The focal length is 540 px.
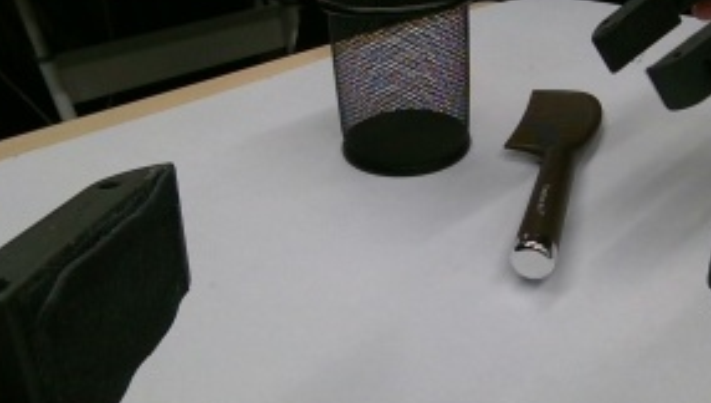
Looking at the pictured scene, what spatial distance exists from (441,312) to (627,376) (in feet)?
0.244

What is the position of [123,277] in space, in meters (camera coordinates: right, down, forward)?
(-0.031, 0.010, 0.077)

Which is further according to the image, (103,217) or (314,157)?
(314,157)

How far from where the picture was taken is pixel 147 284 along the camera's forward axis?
0.082 meters

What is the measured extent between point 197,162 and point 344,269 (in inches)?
6.08

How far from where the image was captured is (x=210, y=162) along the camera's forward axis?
1.176ft

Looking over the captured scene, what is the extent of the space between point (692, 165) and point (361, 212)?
7.71 inches

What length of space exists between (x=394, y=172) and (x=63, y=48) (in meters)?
1.626

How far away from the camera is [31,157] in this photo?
0.388 metres

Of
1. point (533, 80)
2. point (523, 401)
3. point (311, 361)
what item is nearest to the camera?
point (523, 401)

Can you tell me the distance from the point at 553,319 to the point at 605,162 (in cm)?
14.0

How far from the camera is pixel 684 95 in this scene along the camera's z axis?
19.8 centimetres

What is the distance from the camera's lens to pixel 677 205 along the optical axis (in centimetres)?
26.7

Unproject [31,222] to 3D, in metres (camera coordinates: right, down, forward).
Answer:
(-0.178, 0.011, 0.317)

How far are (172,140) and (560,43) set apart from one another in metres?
0.364

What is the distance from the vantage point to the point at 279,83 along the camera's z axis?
473 millimetres

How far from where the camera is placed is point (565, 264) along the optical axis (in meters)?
0.239

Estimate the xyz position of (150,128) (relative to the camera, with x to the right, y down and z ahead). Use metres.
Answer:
(-0.150, -0.055, 0.414)

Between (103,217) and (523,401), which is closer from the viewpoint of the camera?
(103,217)

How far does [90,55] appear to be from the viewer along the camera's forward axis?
1.600 metres

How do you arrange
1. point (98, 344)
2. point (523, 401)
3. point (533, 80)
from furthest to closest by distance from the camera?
point (533, 80) → point (523, 401) → point (98, 344)

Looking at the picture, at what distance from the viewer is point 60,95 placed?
59.53 inches

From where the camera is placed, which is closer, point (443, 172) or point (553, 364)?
point (553, 364)
